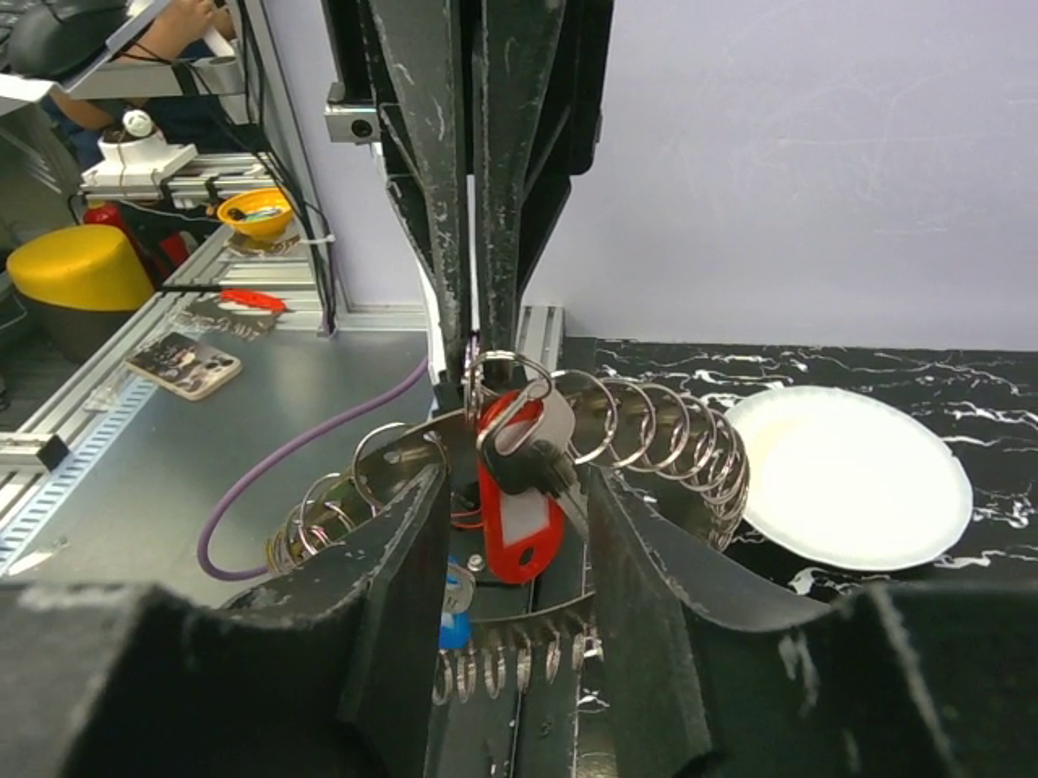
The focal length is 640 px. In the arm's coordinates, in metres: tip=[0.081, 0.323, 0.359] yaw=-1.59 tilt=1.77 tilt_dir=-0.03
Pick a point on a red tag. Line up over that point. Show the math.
Red tag: at (524, 522)
Spot straight below the gripper: (517, 478)
Offset right in the picture ≈ 0.001 m
Offset up in the picture ≈ -0.007 m
Picture right, in the arm's axes = (cos(yaw), sin(yaw)) = (cos(-1.59), sin(-1.59)) = (-0.019, -1.000)
Picture up, in the arm's axes = (-sin(yaw), cos(yaw)) = (1.000, -0.019)
Move = offset right × picture right + offset up × picture up = 0.001 × (-0.019, -1.000) + (-0.007) × (1.000, -0.019) = (-0.007, -0.001) m
Target = tip + move = (0.081, 0.323) + (-0.007, -0.001) = (0.074, 0.322) m
Distance to move = √((-0.007)² + (-0.001)²) = 0.007 m
Lined up before moving (within 0.02 m)? 0.007 < 0.02, so yes
